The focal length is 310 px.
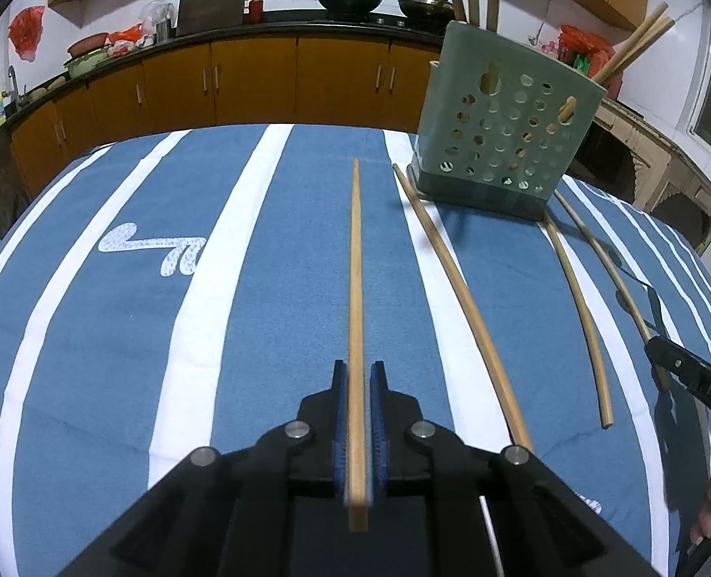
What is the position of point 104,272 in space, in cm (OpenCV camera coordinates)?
(-16.8, -1.3, 15.2)

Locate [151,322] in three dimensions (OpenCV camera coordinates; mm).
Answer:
(-109, 17, 135)

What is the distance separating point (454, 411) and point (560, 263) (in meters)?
0.168

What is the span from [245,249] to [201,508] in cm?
15.3

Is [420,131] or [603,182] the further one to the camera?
[603,182]

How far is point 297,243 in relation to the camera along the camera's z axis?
18.5 centimetres

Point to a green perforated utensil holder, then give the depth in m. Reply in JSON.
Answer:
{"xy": [503, 124], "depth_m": 0.178}

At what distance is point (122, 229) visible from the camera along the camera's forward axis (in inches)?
7.08

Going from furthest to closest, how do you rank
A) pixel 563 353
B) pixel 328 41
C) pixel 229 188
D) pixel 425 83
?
pixel 425 83, pixel 328 41, pixel 229 188, pixel 563 353

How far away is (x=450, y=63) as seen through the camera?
151mm

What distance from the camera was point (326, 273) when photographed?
0.560 feet

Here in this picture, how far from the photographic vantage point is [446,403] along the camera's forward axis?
12.7 centimetres

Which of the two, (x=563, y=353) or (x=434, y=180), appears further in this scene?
(x=434, y=180)

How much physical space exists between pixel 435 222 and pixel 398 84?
4.051 ft

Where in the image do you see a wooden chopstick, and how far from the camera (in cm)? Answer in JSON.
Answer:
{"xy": [356, 282], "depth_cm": 16.4}

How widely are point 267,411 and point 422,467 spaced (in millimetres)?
76

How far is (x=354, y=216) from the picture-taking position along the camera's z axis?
0.206 metres

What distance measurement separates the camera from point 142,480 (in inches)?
3.32

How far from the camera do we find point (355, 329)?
14.2 cm
